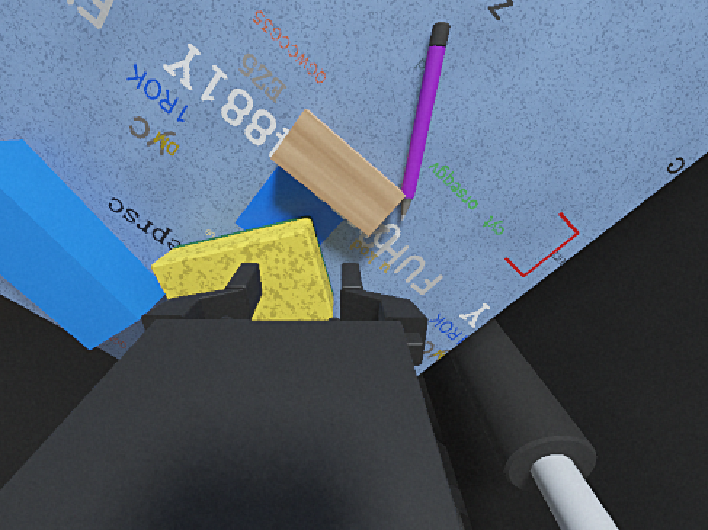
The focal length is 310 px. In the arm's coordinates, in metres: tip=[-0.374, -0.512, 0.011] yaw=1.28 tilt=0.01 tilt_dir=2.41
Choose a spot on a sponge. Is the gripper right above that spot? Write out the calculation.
Sponge: at (276, 259)
Spot straight below the gripper: (315, 221)
Gap right in the picture ≈ -0.024 m
Gap up in the picture ≈ -0.015 m
Picture right, in the arm's axes = (cos(yaw), sin(yaw)) = (cos(1.28), sin(1.28)) = (0.287, 0.958)
Picture up, in the arm's axes = (-sin(yaw), cos(yaw)) = (-0.958, 0.287)
Move = gap right × picture right + gap up × picture up = -0.024 × (0.287, 0.958) + (-0.015) × (-0.958, 0.287) = (0.007, -0.027) m
Target = tip + move = (-0.374, -0.512) + (0.007, -0.027) = (-0.367, -0.539) m
Length of the move = √(0.007² + (-0.027)²) = 0.028 m
Lined up (within 0.02 m)? 0.028 ≥ 0.02, so no
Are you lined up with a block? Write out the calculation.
Block: at (336, 173)
Spot straight below the gripper: (315, 221)
Gap right in the picture ≈ 0.016 m
Gap up in the picture ≈ 0.039 m
Picture right, in the arm's axes = (cos(yaw), sin(yaw)) = (cos(1.28), sin(1.28)) = (0.287, 0.958)
Picture up, in the arm's axes = (-sin(yaw), cos(yaw)) = (-0.958, 0.287)
Move = gap right × picture right + gap up × picture up = 0.016 × (0.287, 0.958) + 0.039 × (-0.958, 0.287) = (-0.033, 0.027) m
Target = tip + move = (-0.374, -0.512) + (-0.033, 0.027) = (-0.407, -0.485) m
Length of the move = √((-0.033)² + 0.027²) = 0.043 m
Lined up (within 0.02 m)? 0.043 ≥ 0.02, so no
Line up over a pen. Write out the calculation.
Pen: at (423, 111)
Spot straight below the gripper: (315, 221)
Gap right in the picture ≈ 0.071 m
Gap up in the picture ≈ 0.074 m
Picture right, in the arm's axes = (cos(yaw), sin(yaw)) = (cos(1.28), sin(1.28)) = (0.287, 0.958)
Picture up, in the arm's axes = (-sin(yaw), cos(yaw)) = (-0.958, 0.287)
Move = gap right × picture right + gap up × picture up = 0.071 × (0.287, 0.958) + 0.074 × (-0.958, 0.287) = (-0.051, 0.089) m
Target = tip + move = (-0.374, -0.512) + (-0.051, 0.089) = (-0.425, -0.423) m
Length of the move = √((-0.051)² + 0.089²) = 0.103 m
Lined up before the move (within 0.02 m)? 0.103 ≥ 0.02, so no
